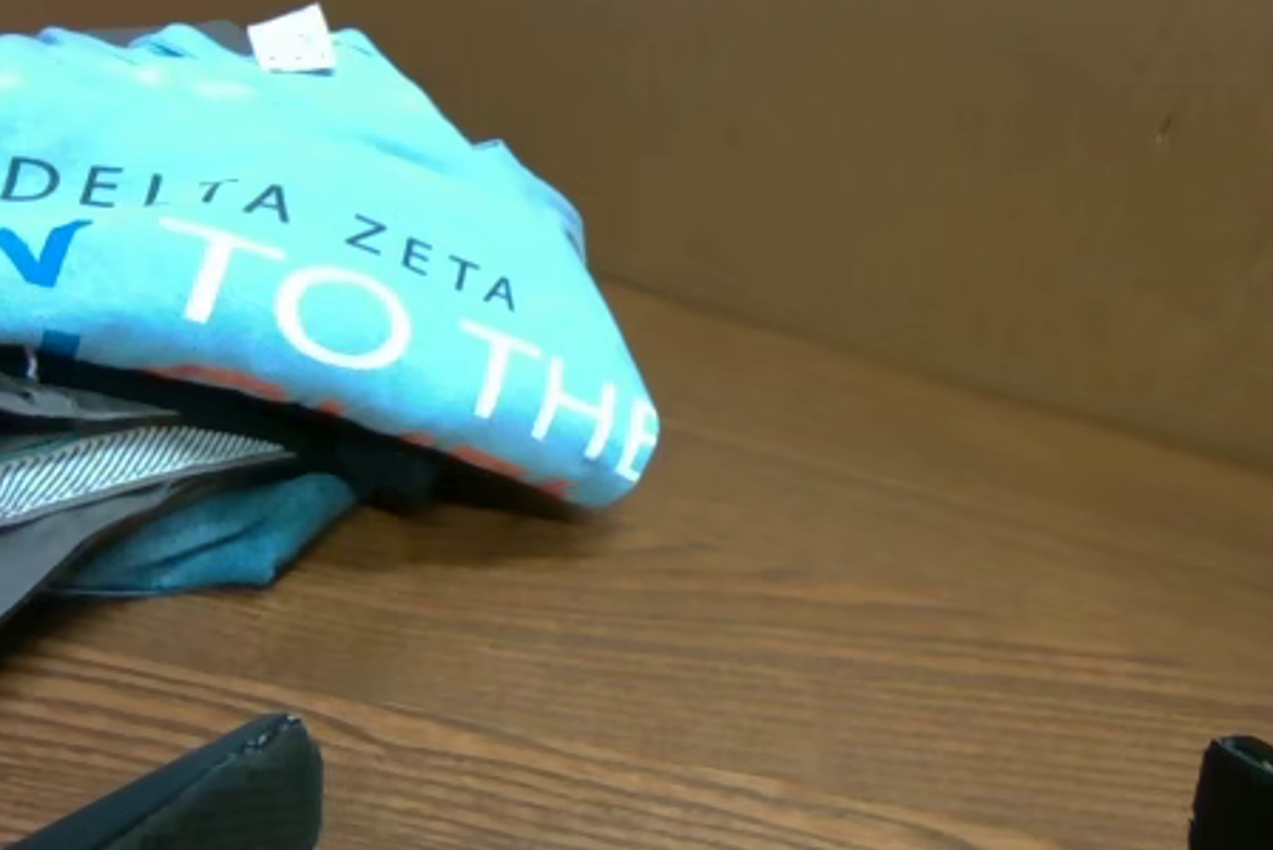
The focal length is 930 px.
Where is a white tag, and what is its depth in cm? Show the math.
Pixel: (291, 41)
Edge pixels: (258, 57), (328, 34)
Span in pixels = sqrt((328 - 258)^2 + (57 - 34)^2) = 74 px
Physical span ≈ 2.8 cm
Distance = focal length * physical span / span in pixels = 930 * 2.8 / 74 = 35.2 cm
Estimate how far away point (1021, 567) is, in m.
0.474
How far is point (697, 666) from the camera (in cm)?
34.1
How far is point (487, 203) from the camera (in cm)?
34.0
